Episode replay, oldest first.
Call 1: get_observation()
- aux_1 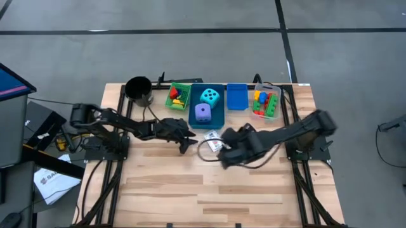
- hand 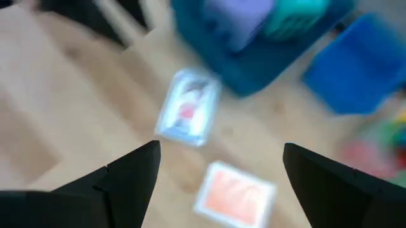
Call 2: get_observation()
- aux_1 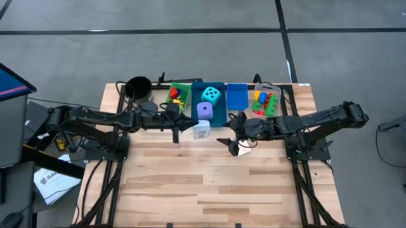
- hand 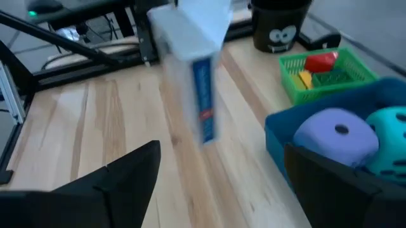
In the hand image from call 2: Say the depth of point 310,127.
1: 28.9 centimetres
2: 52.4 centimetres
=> 1
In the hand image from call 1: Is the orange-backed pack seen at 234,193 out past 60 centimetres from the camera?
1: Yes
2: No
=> 2
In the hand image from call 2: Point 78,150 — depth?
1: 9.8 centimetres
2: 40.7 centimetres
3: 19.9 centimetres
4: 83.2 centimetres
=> 2
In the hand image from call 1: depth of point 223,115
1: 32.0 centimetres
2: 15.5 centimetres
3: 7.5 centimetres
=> 1
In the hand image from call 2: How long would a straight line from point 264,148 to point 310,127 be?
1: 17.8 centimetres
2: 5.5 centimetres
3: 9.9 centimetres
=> 3
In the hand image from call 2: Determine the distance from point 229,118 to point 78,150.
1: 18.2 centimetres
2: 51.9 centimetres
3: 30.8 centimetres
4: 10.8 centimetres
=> 3
